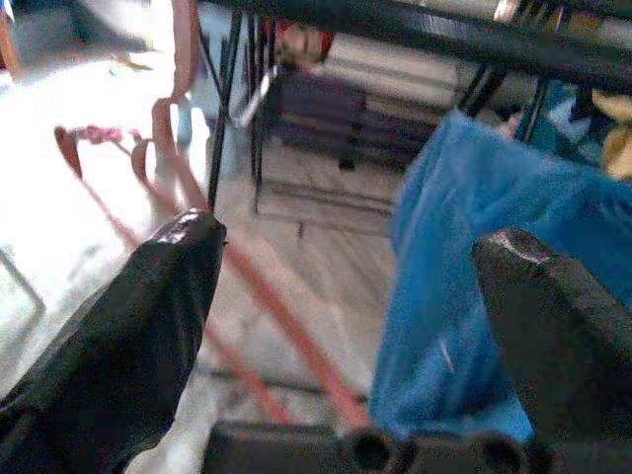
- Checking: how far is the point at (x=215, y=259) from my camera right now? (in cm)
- 9.5 centimetres
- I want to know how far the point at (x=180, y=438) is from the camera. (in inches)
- 31.5 inches
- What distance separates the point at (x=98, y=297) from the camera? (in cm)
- 6.5 centimetres
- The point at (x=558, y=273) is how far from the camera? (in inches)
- 2.9 inches
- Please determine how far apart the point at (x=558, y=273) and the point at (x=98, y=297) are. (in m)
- 0.080 metres
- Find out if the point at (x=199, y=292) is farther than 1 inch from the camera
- yes
